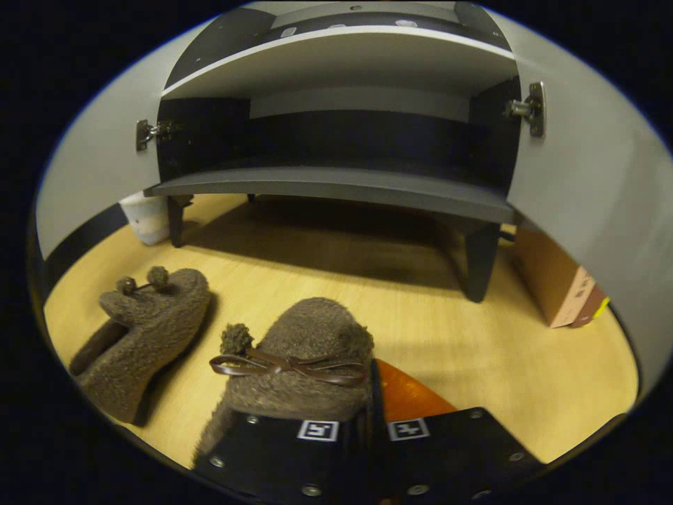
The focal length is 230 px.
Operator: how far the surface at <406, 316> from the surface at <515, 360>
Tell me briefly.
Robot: Roughly 13.2 cm.
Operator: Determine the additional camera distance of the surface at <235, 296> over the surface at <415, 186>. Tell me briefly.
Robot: Depth difference is 4.2 cm.
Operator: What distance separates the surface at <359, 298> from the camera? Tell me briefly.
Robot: About 23.3 cm.
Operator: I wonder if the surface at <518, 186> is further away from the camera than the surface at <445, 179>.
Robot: Nope
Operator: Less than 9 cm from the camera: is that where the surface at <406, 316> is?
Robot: Nope
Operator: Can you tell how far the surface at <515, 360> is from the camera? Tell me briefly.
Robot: The surface at <515, 360> sits about 14.2 cm away.
